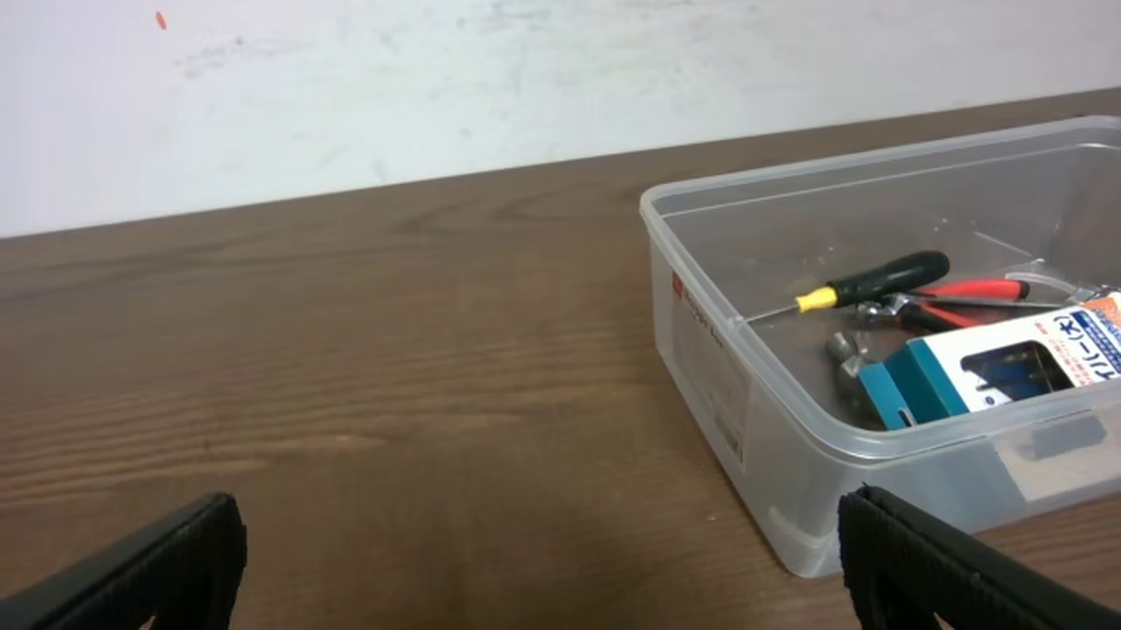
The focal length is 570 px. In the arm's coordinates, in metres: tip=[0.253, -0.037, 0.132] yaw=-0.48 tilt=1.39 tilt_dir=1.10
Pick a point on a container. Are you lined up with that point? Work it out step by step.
Container: at (1002, 198)
Where the gripper would land, going straight down: below the picture
Gap right in the picture ≈ 0.285 m
Gap up in the picture ≈ 0.291 m
Picture right, in the arm's axes = (cos(yaw), sin(yaw)) = (cos(-0.48), sin(-0.48)) = (0.887, -0.462)
Picture up, in the arm's axes = (-sin(yaw), cos(yaw)) = (0.462, 0.887)
Move = gap right × picture right + gap up × picture up = 0.285 × (0.887, -0.462) + 0.291 × (0.462, 0.887) = (0.387, 0.126) m
Target = tip + move = (0.253, -0.037) + (0.387, 0.126) = (0.640, 0.089) m
Length of the move = √(0.387² + 0.126²) = 0.407 m
Lined up (within 0.02 m)? 0.407 ≥ 0.02, so no
